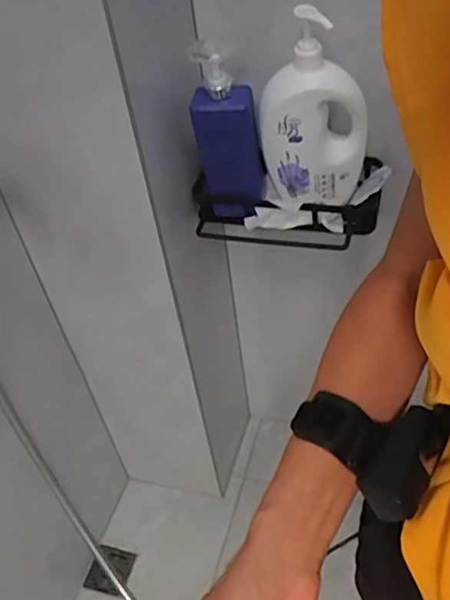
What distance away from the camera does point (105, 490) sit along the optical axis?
125.8cm

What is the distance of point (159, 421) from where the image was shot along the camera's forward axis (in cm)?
124.3

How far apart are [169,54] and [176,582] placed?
1041 millimetres

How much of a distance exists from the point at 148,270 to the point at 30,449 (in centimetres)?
36.0

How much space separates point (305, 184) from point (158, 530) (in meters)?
0.918

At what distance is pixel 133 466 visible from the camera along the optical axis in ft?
4.153

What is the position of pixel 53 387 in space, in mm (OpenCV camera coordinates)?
(-316, 163, 1068)

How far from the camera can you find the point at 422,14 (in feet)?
0.811

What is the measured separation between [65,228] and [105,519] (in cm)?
70.5

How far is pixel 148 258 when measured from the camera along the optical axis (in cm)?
102.5

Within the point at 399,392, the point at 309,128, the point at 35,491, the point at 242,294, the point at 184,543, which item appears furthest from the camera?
the point at 184,543

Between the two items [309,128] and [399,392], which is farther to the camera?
[309,128]

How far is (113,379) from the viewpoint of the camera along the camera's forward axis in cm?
113.4

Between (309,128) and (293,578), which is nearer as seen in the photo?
(293,578)

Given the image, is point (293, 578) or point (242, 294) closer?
point (293, 578)

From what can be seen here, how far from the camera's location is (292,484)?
1.161 feet

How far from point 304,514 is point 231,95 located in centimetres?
59.1

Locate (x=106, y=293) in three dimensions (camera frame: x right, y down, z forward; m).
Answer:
(-0.210, -0.012, 1.025)

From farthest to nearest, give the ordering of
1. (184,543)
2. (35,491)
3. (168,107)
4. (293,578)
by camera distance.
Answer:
(184,543) → (35,491) → (168,107) → (293,578)

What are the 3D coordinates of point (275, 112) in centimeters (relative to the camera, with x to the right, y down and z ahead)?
(6.8, -25.1, 75.7)

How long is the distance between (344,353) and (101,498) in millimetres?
1022

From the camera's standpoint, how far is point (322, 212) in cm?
85.4

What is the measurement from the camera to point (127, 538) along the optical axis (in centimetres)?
133.8
